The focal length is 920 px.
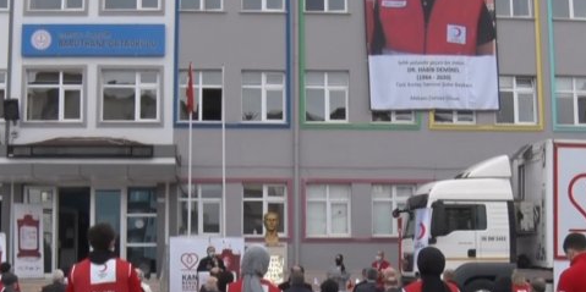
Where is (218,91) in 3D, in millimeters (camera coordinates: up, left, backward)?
(1646, 2240, -27765)

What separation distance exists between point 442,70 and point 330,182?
4.69 metres

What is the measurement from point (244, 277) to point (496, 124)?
22.2 meters

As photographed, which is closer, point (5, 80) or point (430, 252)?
point (430, 252)

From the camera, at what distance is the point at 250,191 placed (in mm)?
27382

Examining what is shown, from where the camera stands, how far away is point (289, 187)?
27307 millimetres

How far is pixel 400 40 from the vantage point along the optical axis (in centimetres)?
2779

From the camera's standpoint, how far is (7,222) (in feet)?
88.3

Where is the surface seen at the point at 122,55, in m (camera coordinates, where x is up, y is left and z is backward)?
(2.69, 5.07, -27.56)

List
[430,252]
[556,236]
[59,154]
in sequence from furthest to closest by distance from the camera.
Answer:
1. [59,154]
2. [556,236]
3. [430,252]

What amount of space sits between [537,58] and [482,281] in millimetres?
11524

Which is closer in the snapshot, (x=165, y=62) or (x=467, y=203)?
(x=467, y=203)

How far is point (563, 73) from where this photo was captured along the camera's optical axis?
28.9m

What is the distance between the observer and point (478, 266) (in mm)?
19261

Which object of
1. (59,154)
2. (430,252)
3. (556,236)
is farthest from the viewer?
(59,154)

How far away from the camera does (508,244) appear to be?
19472 millimetres

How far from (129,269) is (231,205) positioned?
20201 millimetres

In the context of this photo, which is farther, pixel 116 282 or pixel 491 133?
pixel 491 133

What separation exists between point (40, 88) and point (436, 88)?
11.8 metres

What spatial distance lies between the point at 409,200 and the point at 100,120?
35.7 ft

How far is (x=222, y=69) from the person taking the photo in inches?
1095

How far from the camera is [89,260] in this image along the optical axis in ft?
22.8

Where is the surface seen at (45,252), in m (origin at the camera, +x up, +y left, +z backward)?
(-3.17, 7.37, -27.23)
